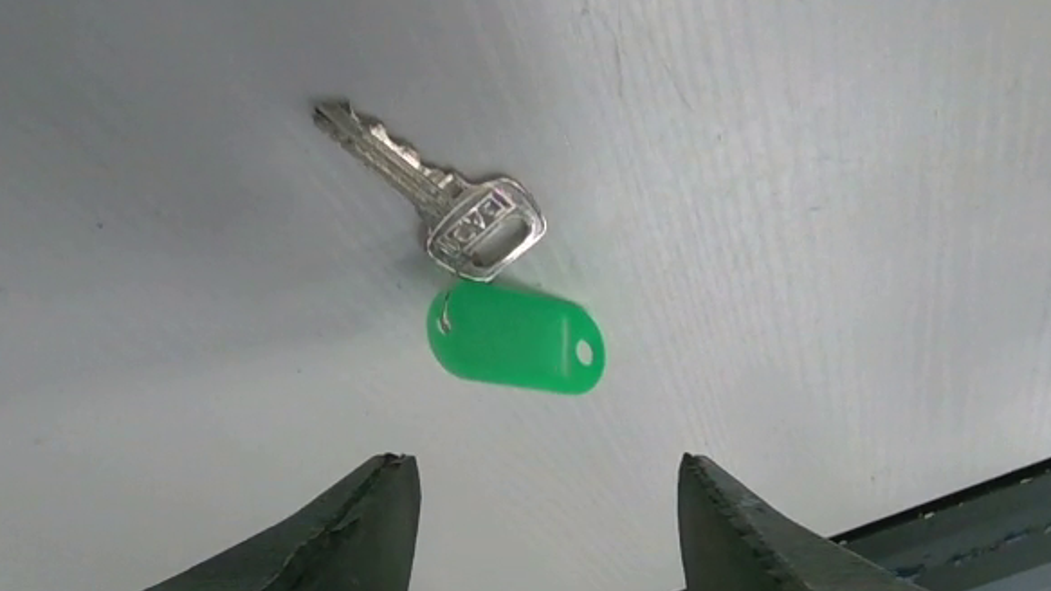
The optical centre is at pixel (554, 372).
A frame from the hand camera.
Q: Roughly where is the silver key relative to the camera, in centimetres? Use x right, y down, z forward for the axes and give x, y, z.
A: (-1.5, -3.2, 16.3)
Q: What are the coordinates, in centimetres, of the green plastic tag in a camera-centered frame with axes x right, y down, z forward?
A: (-0.9, -0.8, 17.5)
